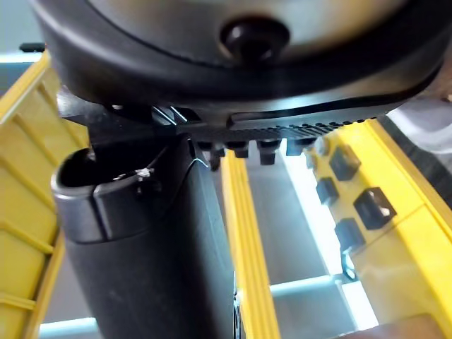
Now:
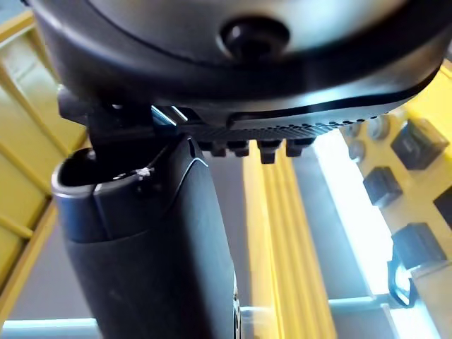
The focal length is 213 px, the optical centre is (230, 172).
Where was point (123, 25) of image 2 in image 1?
on the gripper
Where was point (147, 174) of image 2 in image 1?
on the gripper
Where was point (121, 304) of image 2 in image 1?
on the gripper
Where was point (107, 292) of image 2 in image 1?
on the gripper
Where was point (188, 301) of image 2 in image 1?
on the gripper
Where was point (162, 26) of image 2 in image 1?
on the gripper
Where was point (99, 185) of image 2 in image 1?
on the gripper
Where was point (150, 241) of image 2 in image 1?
on the gripper
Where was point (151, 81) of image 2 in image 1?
on the gripper
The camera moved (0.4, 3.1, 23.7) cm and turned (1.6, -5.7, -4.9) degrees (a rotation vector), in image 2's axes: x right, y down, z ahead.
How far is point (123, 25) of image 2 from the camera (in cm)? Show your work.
Same point in image 1: it moves with the camera, so can't triangulate
Depth ≈ 4.4 cm
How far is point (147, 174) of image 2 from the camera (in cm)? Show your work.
Same point in image 1: it moves with the camera, so can't triangulate
Depth ≈ 5.0 cm
